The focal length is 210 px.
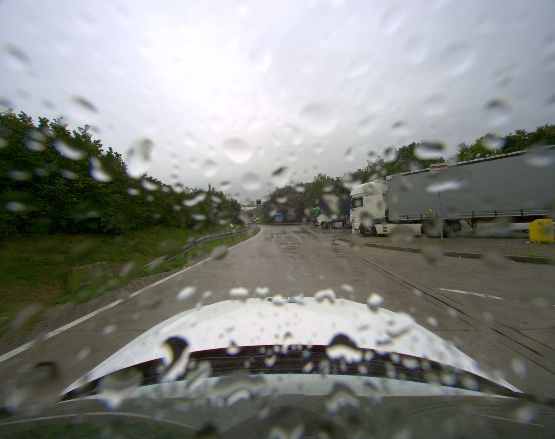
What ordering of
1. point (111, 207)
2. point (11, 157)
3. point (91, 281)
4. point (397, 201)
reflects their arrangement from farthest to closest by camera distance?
point (397, 201) > point (111, 207) > point (11, 157) > point (91, 281)

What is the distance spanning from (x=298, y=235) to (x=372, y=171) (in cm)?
2231

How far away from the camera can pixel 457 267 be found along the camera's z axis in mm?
5738

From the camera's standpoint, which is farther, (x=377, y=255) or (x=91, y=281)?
(x=377, y=255)

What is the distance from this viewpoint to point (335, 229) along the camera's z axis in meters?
27.3

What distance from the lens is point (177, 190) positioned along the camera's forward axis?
53.7 ft

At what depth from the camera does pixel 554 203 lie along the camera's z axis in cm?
874

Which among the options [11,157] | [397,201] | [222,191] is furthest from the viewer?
[222,191]

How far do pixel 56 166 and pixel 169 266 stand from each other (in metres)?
5.82

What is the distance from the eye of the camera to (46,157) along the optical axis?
7.95 meters

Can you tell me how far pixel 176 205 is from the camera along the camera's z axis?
14746mm

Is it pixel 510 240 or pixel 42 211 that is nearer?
pixel 42 211

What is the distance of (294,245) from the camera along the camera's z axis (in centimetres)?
1219

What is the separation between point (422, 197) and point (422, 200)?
7.5 inches

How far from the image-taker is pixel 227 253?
31.9 ft

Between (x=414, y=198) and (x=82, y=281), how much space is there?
15062 millimetres

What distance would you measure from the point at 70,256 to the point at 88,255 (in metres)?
0.52

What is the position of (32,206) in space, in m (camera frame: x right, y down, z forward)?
(-8.19, -0.38, 6.83)

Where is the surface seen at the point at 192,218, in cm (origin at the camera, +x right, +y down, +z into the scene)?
(-723, 1, 1689)

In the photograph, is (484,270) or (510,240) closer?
(484,270)

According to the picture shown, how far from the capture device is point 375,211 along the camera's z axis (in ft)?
46.4

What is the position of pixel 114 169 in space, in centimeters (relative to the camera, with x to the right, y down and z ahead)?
(-792, -230, 987)

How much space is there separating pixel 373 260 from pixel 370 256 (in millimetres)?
895
